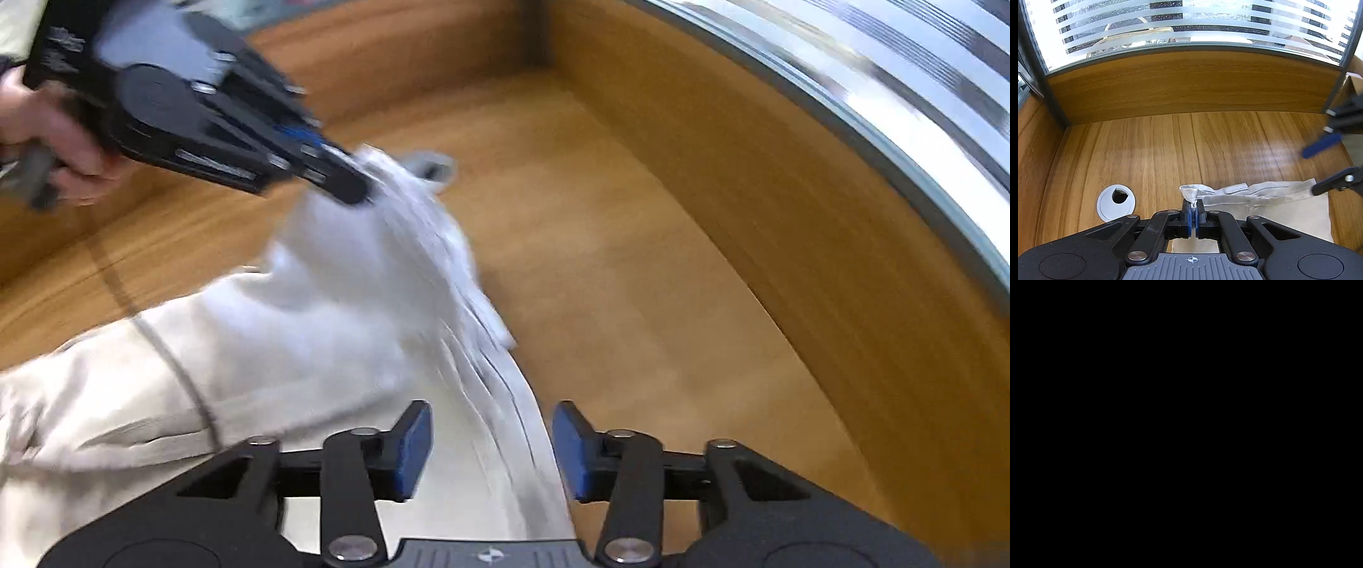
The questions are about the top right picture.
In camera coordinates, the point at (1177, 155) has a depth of 0.284 meters.
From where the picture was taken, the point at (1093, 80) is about 0.268 meters away.
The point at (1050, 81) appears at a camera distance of 0.248 meters.
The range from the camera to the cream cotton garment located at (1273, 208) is 0.226 meters.
